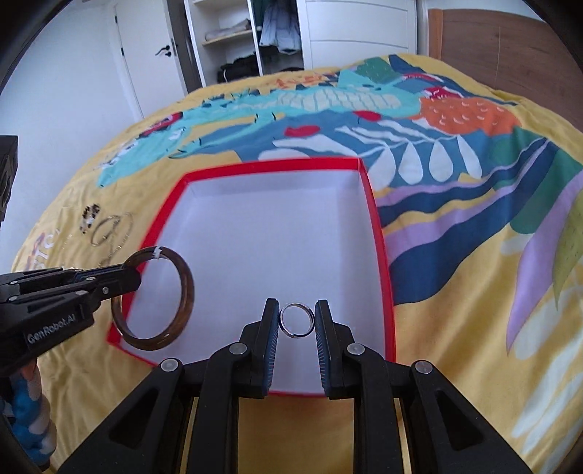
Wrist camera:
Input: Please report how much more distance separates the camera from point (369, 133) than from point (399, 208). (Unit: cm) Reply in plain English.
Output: Point (369, 133) is farther by 10.9 cm.
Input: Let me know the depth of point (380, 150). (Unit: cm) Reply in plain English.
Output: Estimated at 27.7 cm.
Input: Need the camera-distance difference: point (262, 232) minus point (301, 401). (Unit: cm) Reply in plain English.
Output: It's 9.2 cm farther away.
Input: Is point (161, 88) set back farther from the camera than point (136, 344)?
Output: yes
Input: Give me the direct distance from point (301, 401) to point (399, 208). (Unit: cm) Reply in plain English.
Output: Roughly 18.8 cm.
